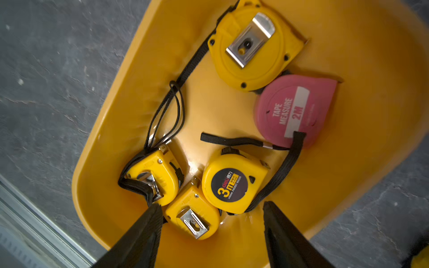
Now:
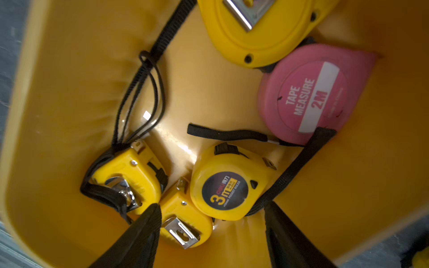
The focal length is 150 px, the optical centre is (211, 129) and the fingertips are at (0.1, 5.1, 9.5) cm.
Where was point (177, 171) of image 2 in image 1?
[191, 171]
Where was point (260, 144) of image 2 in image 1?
[258, 149]
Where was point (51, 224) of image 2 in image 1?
[99, 205]
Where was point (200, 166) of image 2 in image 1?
[209, 164]
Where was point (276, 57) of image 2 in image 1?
[262, 84]
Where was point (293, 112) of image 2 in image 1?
[278, 122]
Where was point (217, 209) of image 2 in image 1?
[223, 201]
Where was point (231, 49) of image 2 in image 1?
[231, 79]
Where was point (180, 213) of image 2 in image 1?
[193, 205]
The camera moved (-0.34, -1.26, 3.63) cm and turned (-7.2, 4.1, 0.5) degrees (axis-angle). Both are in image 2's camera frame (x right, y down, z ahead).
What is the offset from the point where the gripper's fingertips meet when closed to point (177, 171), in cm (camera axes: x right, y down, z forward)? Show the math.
Same point in image 1: (191, 171)
Lens distortion: small
Without the rotation = (191, 171) rotated by (7.2, -4.1, -0.5) degrees = (181, 152)
Disparity in y = 152 − 171 = -19 px
Pixels from centre = 152 − 129 = 23 px
Depth = (focal length × move down − pixels from centre × move ahead) ÷ disparity = (150 × (-1.26) − 23 × 3.63) ÷ (-19) = (-189 − 83.49) ÷ (-19) = -272.49 ÷ (-19) = 14.3 cm
Right of the camera ≈ -3.3 cm
Down from the camera ≈ 3.7 cm
From the fingertips = (right, down, depth) − fingertips = (-3.3, 3.7, 14.3) − (0.1, 5.1, 9.5) = (-3.4, -1.4, 4.8) cm
Between the fingers? no
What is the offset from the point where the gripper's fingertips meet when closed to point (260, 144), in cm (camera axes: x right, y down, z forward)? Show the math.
Same point in image 1: (258, 149)
Lens distortion: small
Without the rotation = (258, 149) rotated by (7.2, -4.1, -0.5) degrees = (246, 129)
Disparity in y = 129 − 144 = -15 px
Pixels from centre = 129 − 129 = 0 px
Depth = (focal length × move down − pixels from centre × move ahead) ÷ disparity = (150 × (-1.26) − 0 × 3.63) ÷ (-15) = (-189 − 0) ÷ (-15) = -189 ÷ (-15) = 12.6 cm
Right of the camera ≈ 4.2 cm
Down from the camera ≈ 1.1 cm
From the fingertips = (right, down, depth) − fingertips = (4.2, 1.1, 12.6) − (0.1, 5.1, 9.5) = (4.1, -4.0, 3.1) cm
Between the fingers? no
